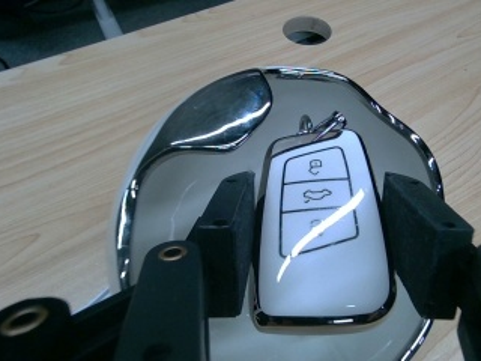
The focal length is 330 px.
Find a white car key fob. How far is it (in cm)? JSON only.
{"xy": [323, 280], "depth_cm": 9.1}
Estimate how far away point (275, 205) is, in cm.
11.4
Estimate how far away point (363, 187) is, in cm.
11.6
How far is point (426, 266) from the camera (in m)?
0.078
